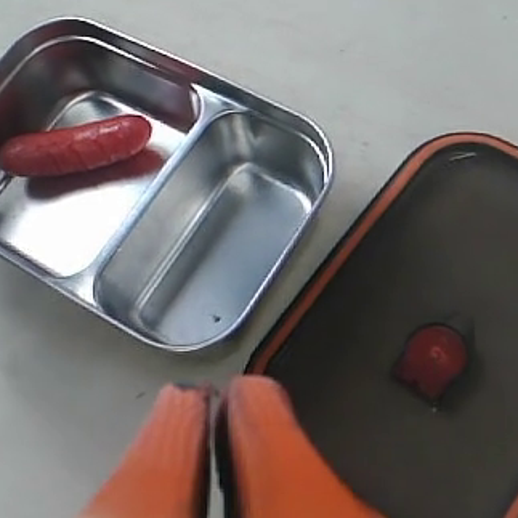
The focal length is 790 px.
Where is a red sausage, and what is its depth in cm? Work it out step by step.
Pixel: (93, 145)
Endpoints: (0, 163), (152, 134)
Apparent size = √((152 − 0)² + (163 − 134)²) = 155 px
Actual size ≈ 9.7 cm
Depth = focal length × actual size ÷ apparent size = 790 × 9.7 ÷ 155 = 49.4 cm
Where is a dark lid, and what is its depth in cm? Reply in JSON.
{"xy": [451, 356], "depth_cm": 39.9}
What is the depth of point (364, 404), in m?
0.410
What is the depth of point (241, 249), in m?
0.461
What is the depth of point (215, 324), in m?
0.443
